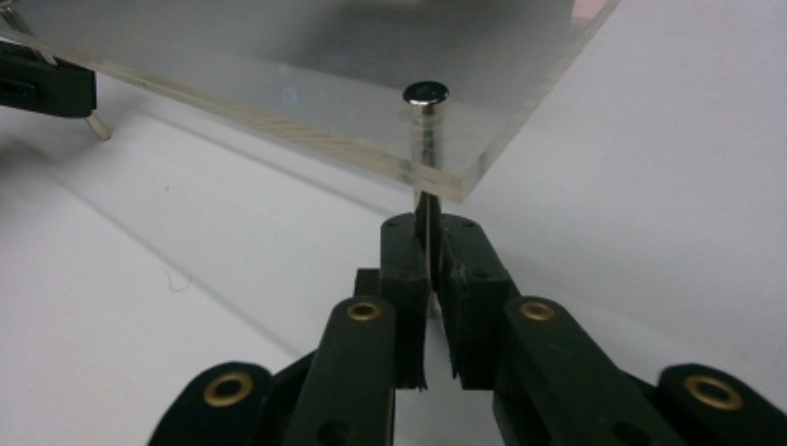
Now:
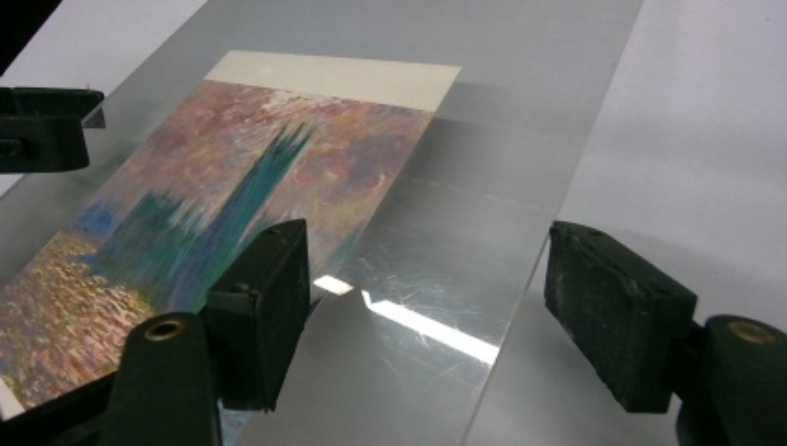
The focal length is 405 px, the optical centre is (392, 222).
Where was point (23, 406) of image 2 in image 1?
out of view
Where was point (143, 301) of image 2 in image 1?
out of view
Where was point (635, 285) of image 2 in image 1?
on the gripper
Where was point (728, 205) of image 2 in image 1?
out of view
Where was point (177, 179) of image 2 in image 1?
out of view
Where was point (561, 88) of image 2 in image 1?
out of view
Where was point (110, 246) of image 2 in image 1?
out of view
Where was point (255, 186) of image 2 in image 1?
out of view
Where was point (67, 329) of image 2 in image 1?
out of view
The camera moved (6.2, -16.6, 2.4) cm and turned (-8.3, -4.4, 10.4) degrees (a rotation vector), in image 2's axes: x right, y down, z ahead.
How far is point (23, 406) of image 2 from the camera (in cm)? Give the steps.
Same point in image 1: out of view, so can't triangulate
Depth by eye ≈ 11.5 cm
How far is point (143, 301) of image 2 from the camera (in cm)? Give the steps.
Same point in image 1: out of view, so can't triangulate
Depth by eye ≈ 12.7 cm
